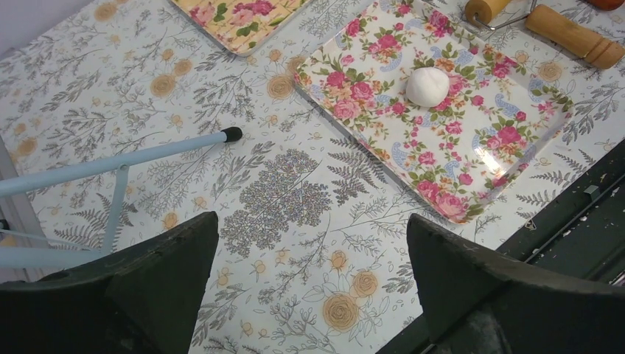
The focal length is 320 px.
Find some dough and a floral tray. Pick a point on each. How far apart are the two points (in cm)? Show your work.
Dough: pixel (428, 80), depth ~ 37.6 cm
Floral tray: pixel (458, 147), depth ~ 38.6 cm
Gap across the image ~ 8.8 cm
Depth gap = 38.6 - 37.6 = 1.0 cm
Distance = sqrt(gap across the image**2 + depth gap**2) = sqrt(8.8**2 + 1.0**2) = 8.9 cm
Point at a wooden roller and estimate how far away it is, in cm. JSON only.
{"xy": [602, 51], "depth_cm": 37.7}
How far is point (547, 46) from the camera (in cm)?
41.5
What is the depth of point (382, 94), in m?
0.420
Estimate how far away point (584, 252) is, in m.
0.336
